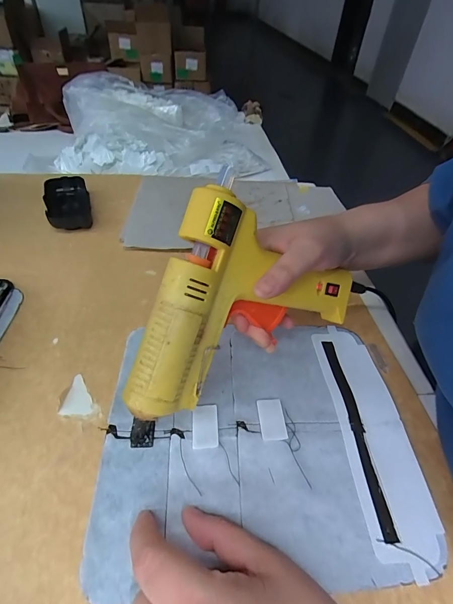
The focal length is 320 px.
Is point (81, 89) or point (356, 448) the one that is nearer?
point (356, 448)

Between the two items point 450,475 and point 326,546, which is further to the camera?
point 450,475

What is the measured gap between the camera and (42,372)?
27.3 cm

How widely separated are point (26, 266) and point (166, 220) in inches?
6.68

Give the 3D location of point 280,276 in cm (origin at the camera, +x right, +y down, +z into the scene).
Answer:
(3.9, -1.9, 23.3)

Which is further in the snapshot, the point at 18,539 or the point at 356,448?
the point at 356,448

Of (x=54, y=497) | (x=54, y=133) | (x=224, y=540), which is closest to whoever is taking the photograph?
(x=224, y=540)

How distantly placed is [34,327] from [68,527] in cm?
18.0

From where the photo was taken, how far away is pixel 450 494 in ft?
0.738

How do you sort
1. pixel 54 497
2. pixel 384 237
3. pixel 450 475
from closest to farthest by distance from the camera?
pixel 54 497
pixel 450 475
pixel 384 237

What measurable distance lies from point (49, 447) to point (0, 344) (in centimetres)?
11.9

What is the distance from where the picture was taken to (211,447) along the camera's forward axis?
0.231m

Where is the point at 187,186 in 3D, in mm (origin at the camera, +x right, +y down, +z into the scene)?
(-61, -182, 510)

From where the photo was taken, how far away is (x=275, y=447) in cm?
23.2

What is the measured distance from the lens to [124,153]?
0.601 m

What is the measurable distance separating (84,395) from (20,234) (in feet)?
0.828

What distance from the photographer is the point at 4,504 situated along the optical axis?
20.5cm

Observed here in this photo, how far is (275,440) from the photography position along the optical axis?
0.766 ft

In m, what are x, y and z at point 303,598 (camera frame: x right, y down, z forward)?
(0.035, 0.136, 0.148)

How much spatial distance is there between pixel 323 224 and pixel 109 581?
28.0cm

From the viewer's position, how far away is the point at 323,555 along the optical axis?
0.194 meters

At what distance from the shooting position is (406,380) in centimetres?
28.6

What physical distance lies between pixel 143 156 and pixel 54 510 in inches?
22.66
